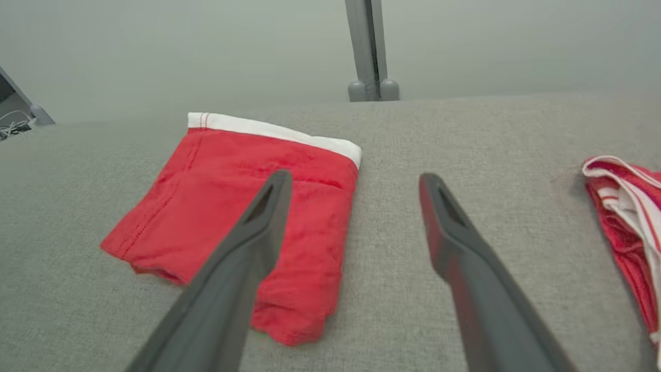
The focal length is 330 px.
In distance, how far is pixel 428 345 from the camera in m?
0.187

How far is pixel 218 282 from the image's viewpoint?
0.231 feet

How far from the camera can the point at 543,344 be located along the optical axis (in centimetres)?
5.5

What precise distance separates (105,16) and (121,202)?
0.610 metres

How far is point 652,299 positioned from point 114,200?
437 mm

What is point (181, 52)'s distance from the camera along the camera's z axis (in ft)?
2.404

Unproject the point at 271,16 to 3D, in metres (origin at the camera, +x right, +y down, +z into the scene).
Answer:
(-0.115, -0.331, 0.622)

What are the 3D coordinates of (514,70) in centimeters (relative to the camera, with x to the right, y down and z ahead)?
(35.3, -22.1, 57.7)

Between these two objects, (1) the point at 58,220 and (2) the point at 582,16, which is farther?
(2) the point at 582,16

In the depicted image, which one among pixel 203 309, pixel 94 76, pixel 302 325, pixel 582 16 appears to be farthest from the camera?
pixel 94 76

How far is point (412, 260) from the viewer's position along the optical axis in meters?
0.223

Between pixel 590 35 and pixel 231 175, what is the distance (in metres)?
0.633

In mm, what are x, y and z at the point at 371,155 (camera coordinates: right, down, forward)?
(41, -30, 313)

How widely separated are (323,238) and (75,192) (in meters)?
0.317

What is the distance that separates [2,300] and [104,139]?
0.818 ft

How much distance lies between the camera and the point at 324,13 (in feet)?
1.940

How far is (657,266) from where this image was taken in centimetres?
16.5

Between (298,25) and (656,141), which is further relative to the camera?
(298,25)

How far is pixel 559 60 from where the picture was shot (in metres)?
0.542

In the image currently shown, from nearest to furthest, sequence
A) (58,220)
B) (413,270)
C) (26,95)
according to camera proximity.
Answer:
(413,270)
(58,220)
(26,95)

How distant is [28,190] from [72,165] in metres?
0.052

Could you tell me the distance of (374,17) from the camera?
57.7 centimetres
